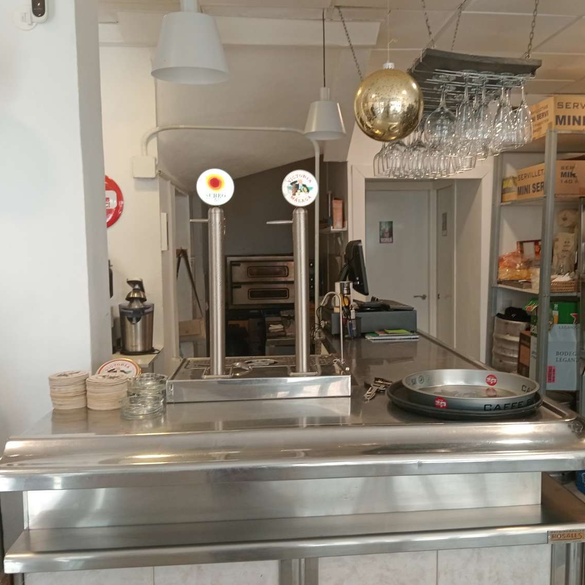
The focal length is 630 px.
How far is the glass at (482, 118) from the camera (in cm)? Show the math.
Endpoints: (482, 87), (483, 159)
Actual span ≈ 21.5 cm
Span in pixels = √((483 − 482)² + (159 − 87)²) = 72 px
Depth = focal length × actual span / span in pixels = 630 × 21.5 / 72 = 188.1 cm
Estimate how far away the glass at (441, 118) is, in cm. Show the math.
Endpoints: (445, 88), (430, 147)
Actual span ≈ 19.2 cm
Span in pixels = √((445 − 430)² + (147 − 88)²) = 61 px
Depth = focal length × actual span / span in pixels = 630 × 19.2 / 61 = 198.3 cm
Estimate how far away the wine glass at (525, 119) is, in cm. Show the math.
Endpoints: (524, 85), (524, 145)
Actual span ≈ 19.4 cm
Span in pixels = 145 − 85 = 60 px
Depth = focal length × actual span / span in pixels = 630 × 19.4 / 60 = 203.7 cm
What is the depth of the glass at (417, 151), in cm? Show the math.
Endpoints: (420, 124), (416, 179)
Actual span ≈ 23.5 cm
Span in pixels = √((420 − 416)² + (179 − 124)²) = 55 px
Depth = focal length × actual span / span in pixels = 630 × 23.5 / 55 = 269.2 cm
